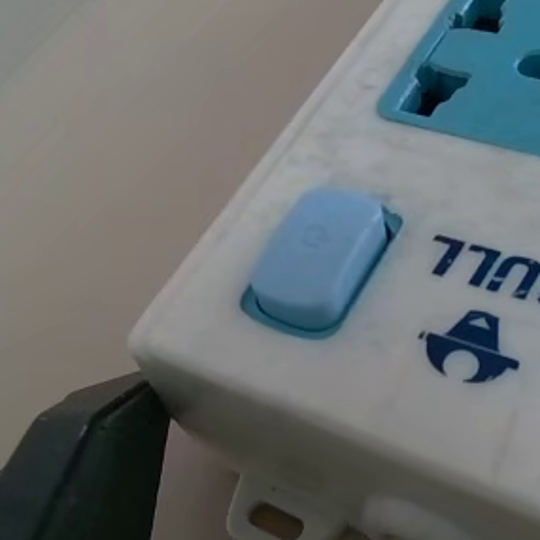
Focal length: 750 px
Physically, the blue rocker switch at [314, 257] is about 18 millimetres in length.
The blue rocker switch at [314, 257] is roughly 12 millimetres across.
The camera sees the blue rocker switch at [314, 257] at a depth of 82 millimetres.
